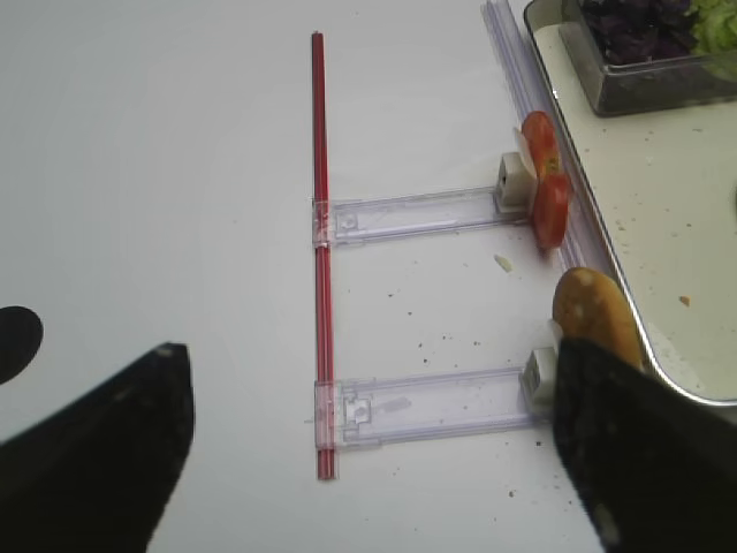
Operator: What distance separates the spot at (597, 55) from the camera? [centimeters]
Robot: Approximately 42.0 centimeters.
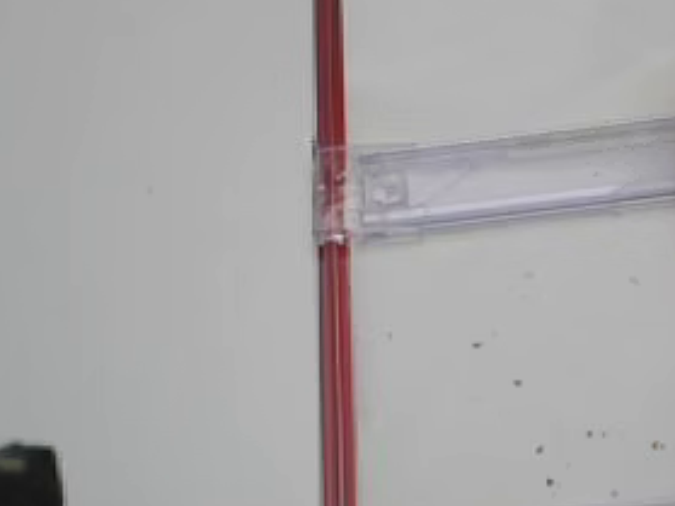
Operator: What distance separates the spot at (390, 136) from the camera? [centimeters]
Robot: Approximately 42.1 centimeters.
